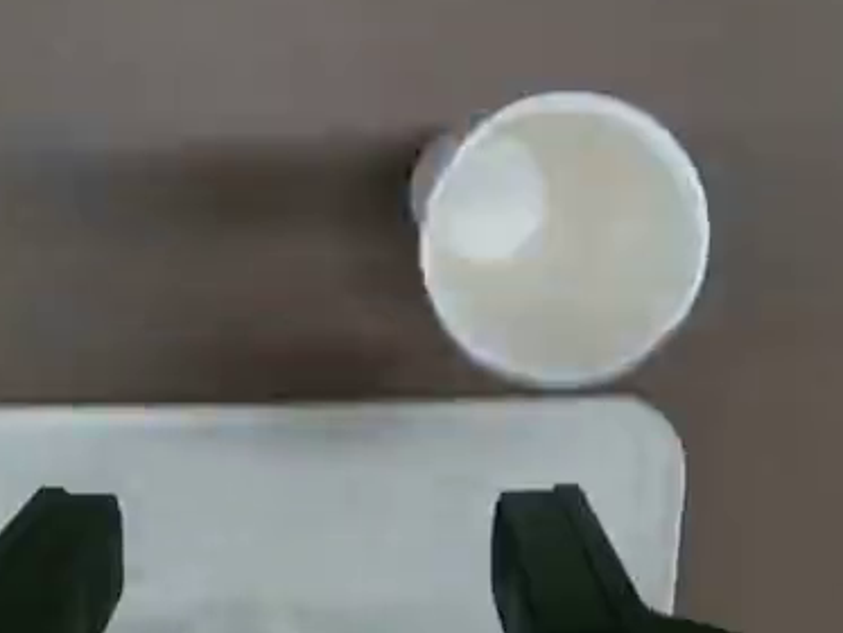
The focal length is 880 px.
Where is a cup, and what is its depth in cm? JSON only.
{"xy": [559, 211], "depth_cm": 31.6}
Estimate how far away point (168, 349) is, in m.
0.330
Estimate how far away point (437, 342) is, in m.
0.342
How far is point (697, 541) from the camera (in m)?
0.368
